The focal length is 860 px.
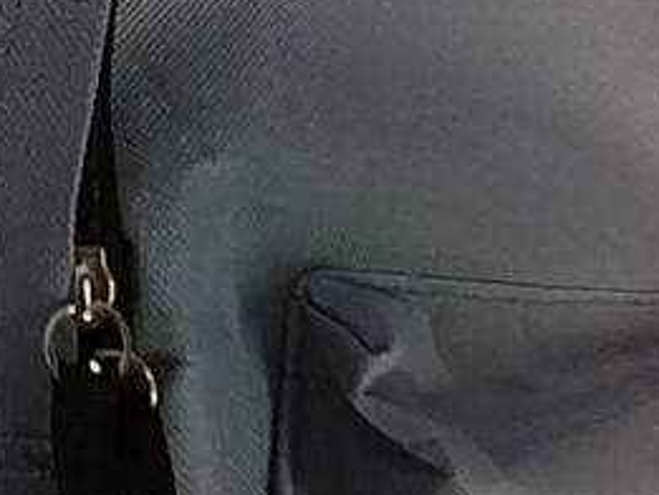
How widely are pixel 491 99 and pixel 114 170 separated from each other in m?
0.101

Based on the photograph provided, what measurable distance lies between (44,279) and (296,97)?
0.060 meters

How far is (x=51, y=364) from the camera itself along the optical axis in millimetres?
122

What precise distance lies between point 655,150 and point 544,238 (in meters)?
0.067

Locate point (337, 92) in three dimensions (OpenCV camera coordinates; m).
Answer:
(0.002, -0.030, 0.164)

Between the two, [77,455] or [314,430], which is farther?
[314,430]

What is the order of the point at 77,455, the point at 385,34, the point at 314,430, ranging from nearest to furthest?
the point at 77,455, the point at 314,430, the point at 385,34

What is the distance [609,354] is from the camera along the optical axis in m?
0.214

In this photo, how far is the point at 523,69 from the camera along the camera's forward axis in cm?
20.6

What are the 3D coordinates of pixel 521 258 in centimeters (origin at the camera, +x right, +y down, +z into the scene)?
(4.5, 0.2, 19.8)

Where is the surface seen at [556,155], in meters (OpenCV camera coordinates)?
(0.058, -0.024, 0.213)

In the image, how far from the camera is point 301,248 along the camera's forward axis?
0.157 metres

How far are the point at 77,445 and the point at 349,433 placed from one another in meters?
0.048

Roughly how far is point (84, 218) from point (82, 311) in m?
0.014

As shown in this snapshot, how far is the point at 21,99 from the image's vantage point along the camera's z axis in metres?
0.122

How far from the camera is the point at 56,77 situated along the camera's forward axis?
121 mm

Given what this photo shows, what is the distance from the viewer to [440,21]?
186 millimetres

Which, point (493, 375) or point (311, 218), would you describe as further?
point (493, 375)

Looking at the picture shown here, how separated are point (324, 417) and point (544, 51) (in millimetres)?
116

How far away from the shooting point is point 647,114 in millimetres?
244

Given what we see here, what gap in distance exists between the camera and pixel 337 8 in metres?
0.164

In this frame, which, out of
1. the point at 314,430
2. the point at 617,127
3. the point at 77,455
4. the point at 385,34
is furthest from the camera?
the point at 617,127

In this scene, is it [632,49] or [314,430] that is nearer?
[314,430]
